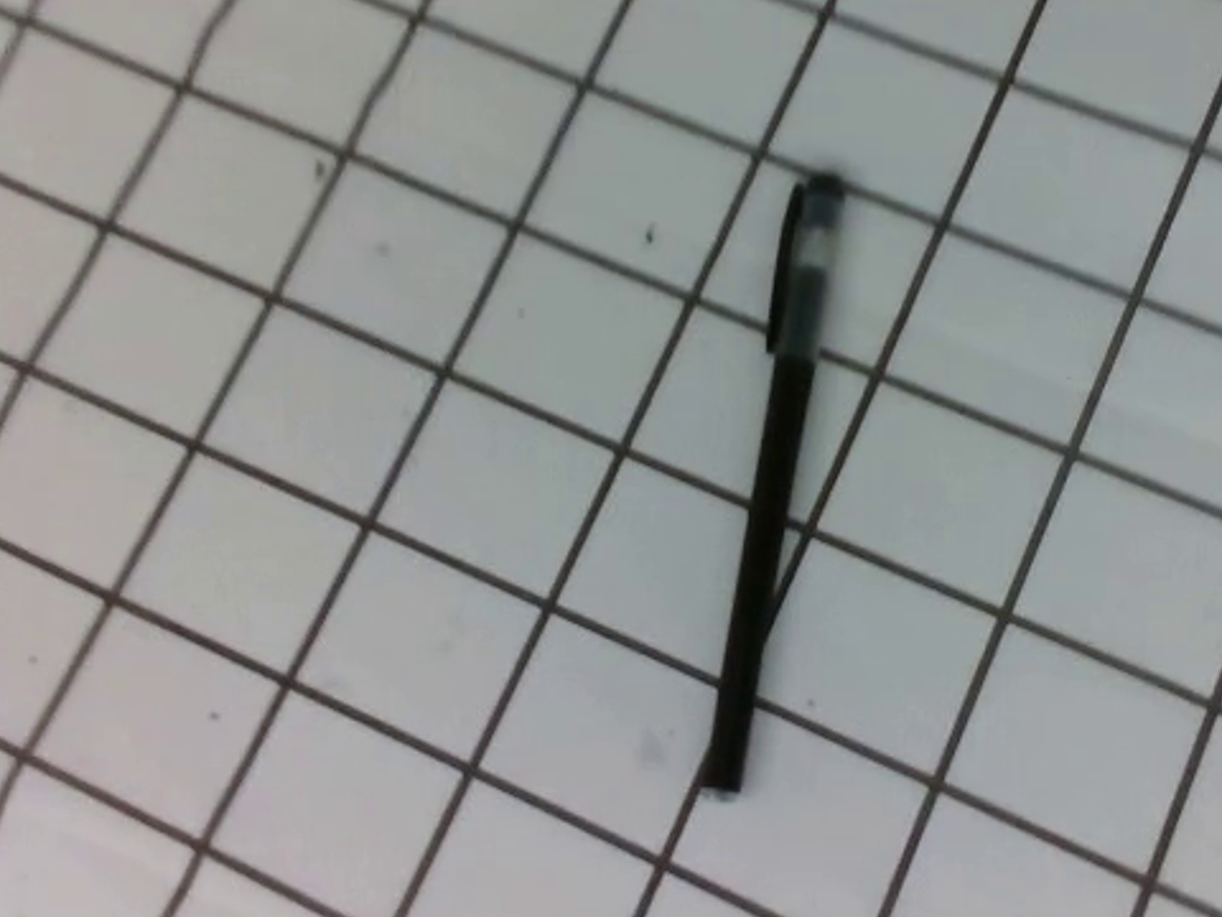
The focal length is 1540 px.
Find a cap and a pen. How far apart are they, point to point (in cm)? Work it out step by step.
Cap: at (808, 268), depth: about 39.8 cm
Pen: at (765, 536), depth: about 38.0 cm
Offset across the image: about 6.9 cm
Depth offset = 39.8 - 38.0 = 1.8 cm
Total distance = sqrt(offset across the image^2 + depth offset^2) = sqrt(6.9^2 + 1.8^2) = 7.1 cm
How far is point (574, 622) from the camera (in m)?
0.38
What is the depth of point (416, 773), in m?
0.37
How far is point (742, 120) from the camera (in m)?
0.41
